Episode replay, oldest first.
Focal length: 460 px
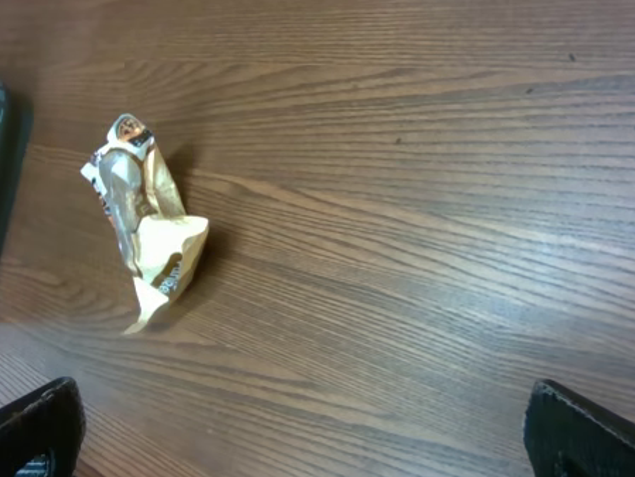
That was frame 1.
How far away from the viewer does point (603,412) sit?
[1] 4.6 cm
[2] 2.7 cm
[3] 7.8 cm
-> 3
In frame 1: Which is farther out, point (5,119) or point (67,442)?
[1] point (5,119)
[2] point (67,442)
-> 1
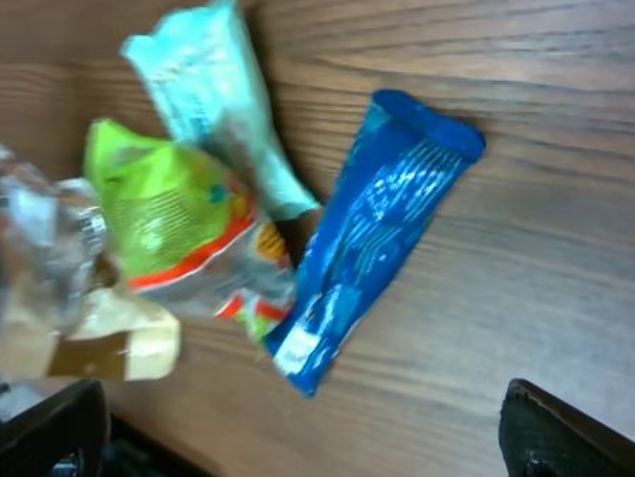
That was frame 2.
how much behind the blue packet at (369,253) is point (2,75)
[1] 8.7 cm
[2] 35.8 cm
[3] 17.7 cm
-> 3
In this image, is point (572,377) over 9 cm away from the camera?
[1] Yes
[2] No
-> 1
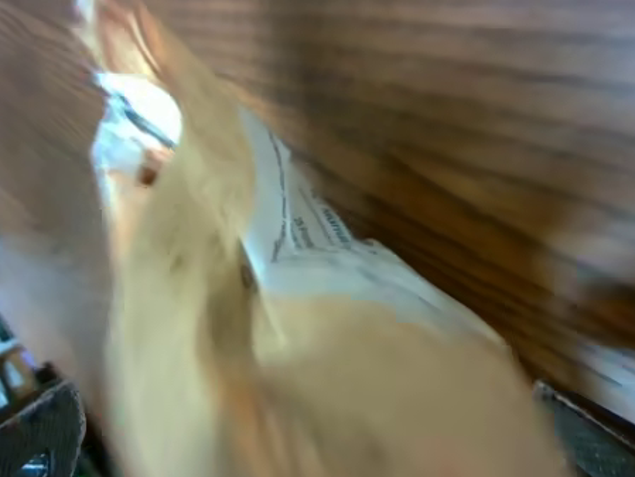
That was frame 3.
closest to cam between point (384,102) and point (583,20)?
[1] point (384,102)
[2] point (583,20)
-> 2
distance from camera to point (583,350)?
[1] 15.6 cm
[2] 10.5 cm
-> 2
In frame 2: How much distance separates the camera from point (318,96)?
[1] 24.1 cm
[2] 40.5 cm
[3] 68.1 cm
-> 1
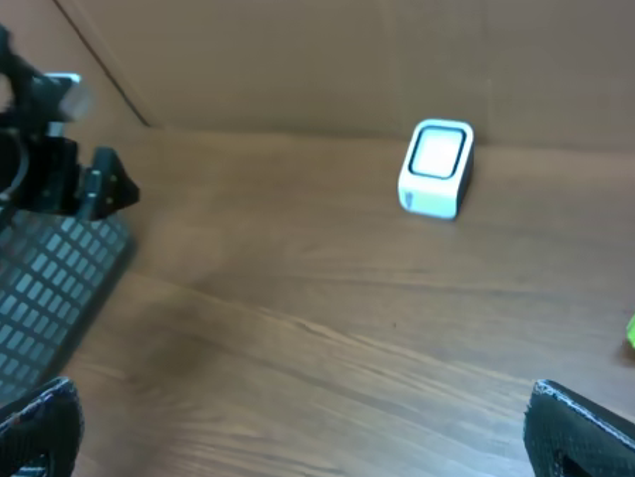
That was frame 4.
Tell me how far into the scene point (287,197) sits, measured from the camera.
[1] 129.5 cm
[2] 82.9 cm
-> 2
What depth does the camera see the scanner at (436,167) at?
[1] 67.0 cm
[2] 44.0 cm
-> 1
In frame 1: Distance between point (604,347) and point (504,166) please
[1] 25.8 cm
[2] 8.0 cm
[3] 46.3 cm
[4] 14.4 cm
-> 4
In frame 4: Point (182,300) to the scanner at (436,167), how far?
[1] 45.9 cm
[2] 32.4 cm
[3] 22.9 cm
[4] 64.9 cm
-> 1
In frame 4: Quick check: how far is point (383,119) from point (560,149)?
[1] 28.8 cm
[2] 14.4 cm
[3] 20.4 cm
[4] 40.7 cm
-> 1
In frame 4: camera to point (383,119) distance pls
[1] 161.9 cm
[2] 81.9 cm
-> 2
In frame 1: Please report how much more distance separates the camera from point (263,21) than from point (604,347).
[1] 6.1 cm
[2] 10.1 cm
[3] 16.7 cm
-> 3
